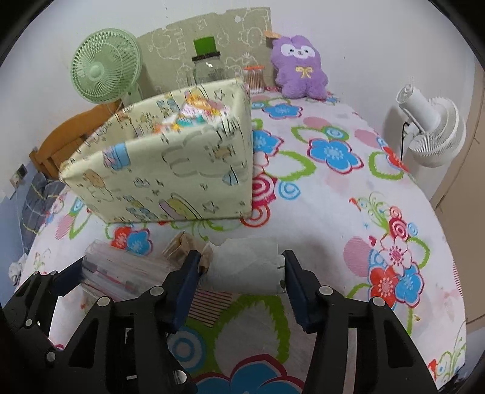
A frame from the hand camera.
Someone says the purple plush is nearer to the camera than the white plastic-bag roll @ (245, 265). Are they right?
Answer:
no
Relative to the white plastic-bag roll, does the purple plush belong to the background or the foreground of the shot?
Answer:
the background
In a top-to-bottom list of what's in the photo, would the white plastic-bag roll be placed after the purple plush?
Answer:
yes
